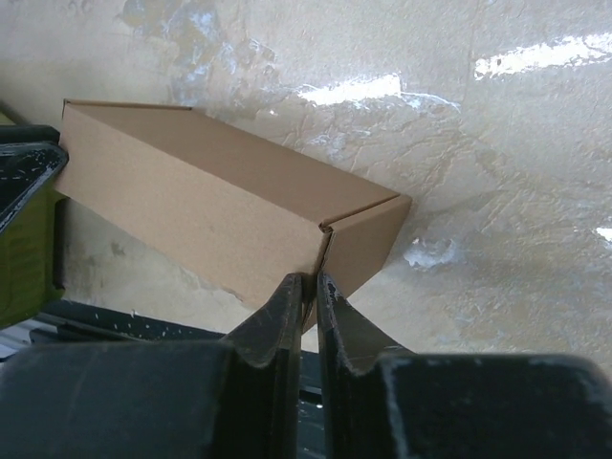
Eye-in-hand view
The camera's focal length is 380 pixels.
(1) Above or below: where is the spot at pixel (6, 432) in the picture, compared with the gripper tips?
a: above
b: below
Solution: b
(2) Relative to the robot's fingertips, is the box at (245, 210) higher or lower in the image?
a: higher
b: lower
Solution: a
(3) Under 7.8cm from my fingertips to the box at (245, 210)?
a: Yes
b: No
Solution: a
